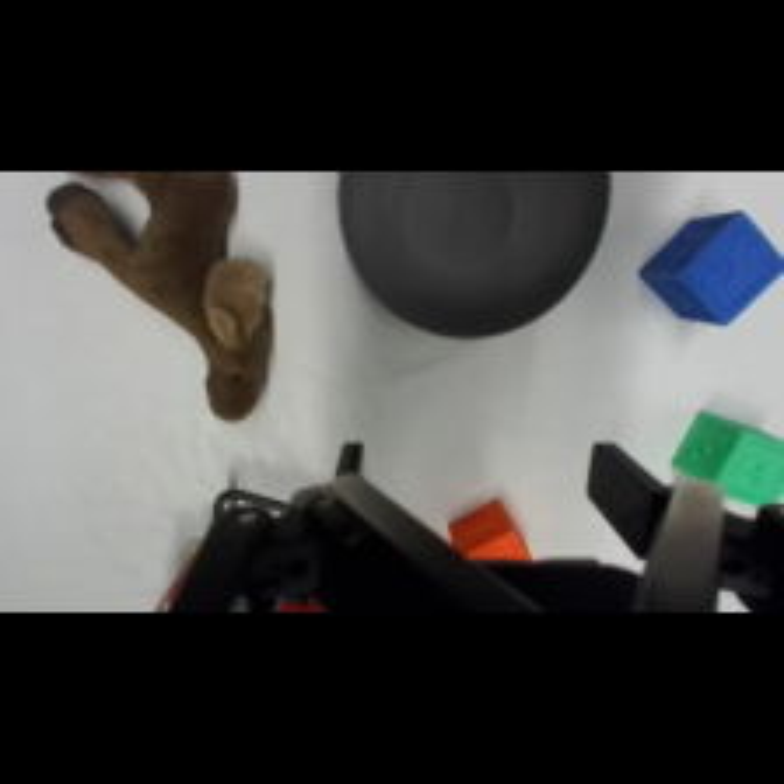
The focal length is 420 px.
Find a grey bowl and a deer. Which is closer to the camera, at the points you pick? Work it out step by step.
Grey bowl: at (474, 246), depth ≈ 33.2 cm
Deer: at (190, 267), depth ≈ 29.4 cm
Compare the depths: 29.4 < 33.2
Closer to the camera: deer
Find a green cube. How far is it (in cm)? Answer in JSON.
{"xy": [736, 460], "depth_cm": 33.3}
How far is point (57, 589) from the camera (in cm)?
41.4
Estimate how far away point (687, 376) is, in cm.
36.7
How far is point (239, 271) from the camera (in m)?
0.295
